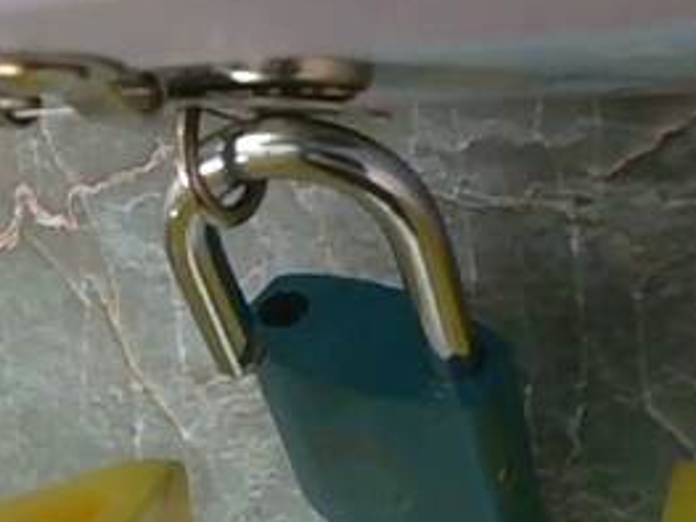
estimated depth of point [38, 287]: 152 mm.
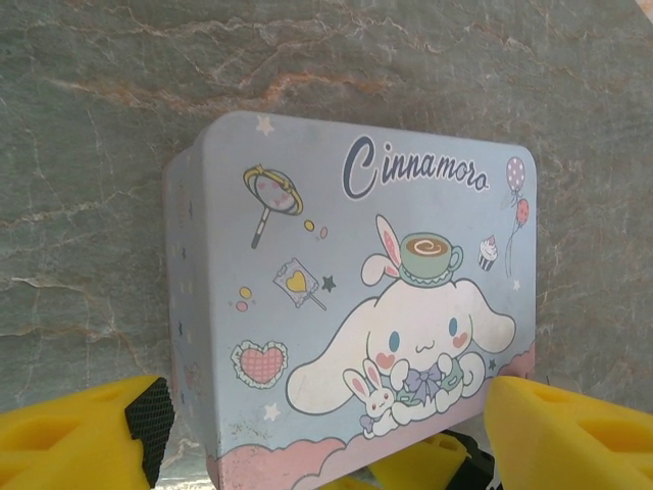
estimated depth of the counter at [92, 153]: 165 mm.
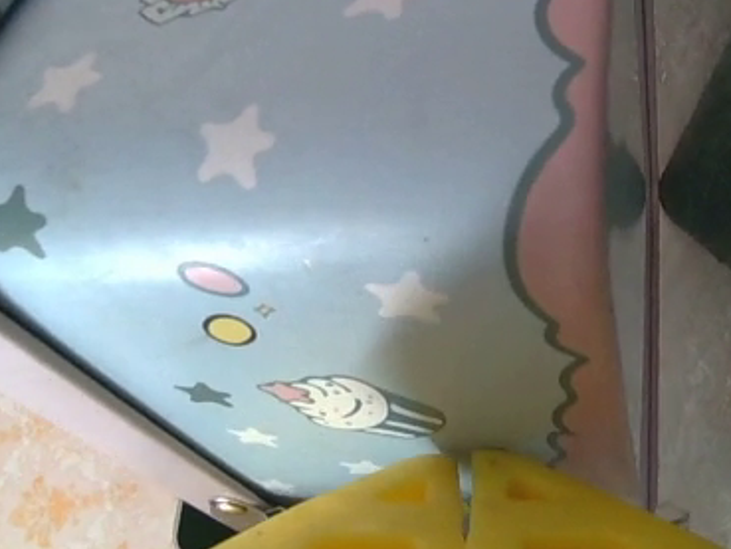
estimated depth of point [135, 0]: 69 mm.
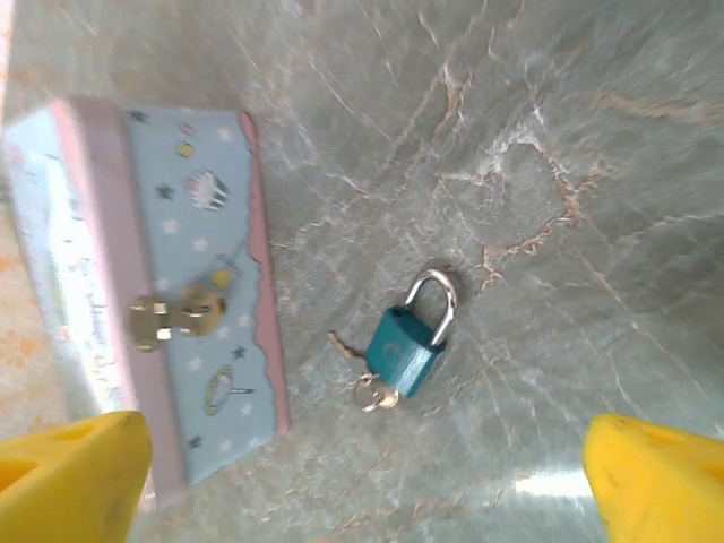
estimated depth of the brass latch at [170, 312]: 180 mm.
